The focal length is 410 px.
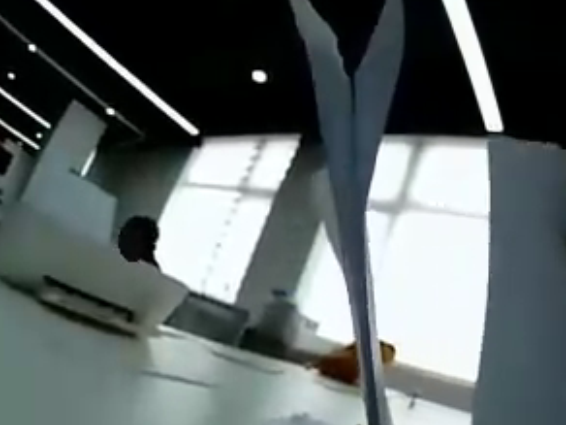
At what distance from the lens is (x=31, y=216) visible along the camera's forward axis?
608 mm

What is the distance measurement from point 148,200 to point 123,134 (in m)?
1.78

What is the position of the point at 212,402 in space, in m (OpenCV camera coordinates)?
(-0.103, 0.243, 0.491)

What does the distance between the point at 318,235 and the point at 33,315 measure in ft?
9.30

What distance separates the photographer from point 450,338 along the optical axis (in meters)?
2.27

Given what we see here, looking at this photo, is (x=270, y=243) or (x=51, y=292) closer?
(x=51, y=292)

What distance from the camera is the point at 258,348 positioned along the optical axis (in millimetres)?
2533

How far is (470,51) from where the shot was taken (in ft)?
6.34

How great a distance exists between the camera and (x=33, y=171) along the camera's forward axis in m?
4.71

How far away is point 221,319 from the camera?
1.81 m

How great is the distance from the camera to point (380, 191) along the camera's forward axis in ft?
10.28

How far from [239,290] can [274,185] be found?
104.3cm

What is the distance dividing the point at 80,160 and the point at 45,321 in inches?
213.04

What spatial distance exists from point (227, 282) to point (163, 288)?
2793 millimetres

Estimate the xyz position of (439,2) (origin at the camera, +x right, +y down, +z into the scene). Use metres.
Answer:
(0.915, -1.366, 2.233)

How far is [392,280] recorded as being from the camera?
270.8 centimetres

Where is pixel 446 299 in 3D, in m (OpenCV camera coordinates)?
(1.033, 0.556, 2.411)

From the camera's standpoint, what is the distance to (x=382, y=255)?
2.85 m

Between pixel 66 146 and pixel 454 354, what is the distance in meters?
5.24

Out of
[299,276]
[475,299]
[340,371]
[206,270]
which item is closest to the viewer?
[340,371]

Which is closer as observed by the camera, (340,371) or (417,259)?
(340,371)

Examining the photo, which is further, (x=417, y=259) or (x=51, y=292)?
(x=417, y=259)

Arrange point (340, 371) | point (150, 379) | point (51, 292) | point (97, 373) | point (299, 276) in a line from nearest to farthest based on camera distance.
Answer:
1. point (97, 373)
2. point (150, 379)
3. point (51, 292)
4. point (340, 371)
5. point (299, 276)
